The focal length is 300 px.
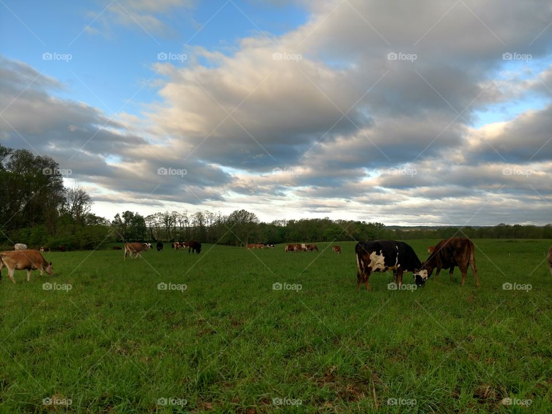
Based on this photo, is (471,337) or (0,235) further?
(0,235)

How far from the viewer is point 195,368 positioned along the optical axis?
485 centimetres

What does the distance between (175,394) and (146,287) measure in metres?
8.23

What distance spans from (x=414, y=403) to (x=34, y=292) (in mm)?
12220

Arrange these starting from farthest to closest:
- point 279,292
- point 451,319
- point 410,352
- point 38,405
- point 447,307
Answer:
point 279,292, point 447,307, point 451,319, point 410,352, point 38,405

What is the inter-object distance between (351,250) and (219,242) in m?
41.1

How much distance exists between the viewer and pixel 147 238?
2923 inches

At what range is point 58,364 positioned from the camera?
5.00m

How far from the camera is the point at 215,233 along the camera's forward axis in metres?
74.9

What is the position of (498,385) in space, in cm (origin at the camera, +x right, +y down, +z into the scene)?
(335, 269, 446)

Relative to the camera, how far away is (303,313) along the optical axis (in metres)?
7.86

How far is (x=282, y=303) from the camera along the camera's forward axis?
29.2ft

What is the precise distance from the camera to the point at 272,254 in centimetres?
3519

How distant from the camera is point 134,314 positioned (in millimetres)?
7844

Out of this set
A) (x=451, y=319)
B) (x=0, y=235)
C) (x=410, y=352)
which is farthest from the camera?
(x=0, y=235)

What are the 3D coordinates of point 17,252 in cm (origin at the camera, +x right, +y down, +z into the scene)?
(-1117, 198, 1277)

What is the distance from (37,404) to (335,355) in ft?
14.5

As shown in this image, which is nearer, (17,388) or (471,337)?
(17,388)

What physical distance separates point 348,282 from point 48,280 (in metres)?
13.3

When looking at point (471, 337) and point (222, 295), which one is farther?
point (222, 295)

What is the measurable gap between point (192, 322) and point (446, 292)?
8.98 meters

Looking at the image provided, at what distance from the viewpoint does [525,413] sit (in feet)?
12.5

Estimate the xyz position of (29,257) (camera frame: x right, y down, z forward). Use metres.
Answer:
(-10.86, 2.24, 13.02)
